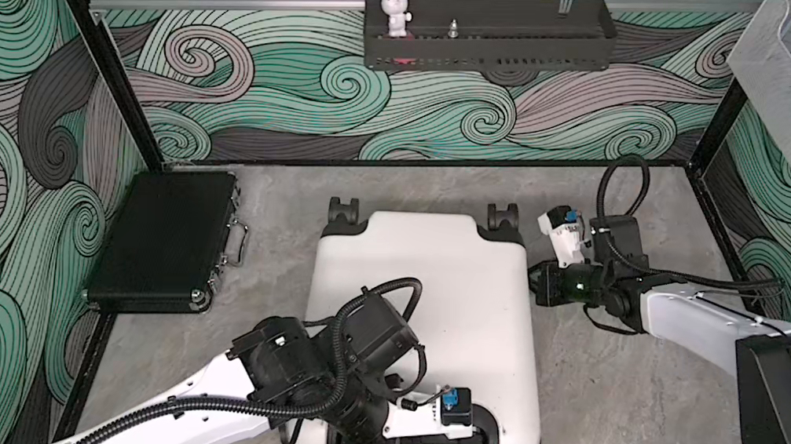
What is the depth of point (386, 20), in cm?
91.7
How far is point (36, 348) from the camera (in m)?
0.88
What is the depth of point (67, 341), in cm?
96.2
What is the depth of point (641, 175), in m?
0.84
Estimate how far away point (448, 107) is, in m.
1.18
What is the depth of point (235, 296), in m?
1.03
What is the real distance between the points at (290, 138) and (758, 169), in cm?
93.4
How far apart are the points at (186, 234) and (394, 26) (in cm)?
52.4
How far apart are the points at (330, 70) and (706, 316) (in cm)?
79.6
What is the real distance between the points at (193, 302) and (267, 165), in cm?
39.2
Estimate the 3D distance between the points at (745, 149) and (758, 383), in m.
0.79
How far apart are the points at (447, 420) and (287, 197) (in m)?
0.71
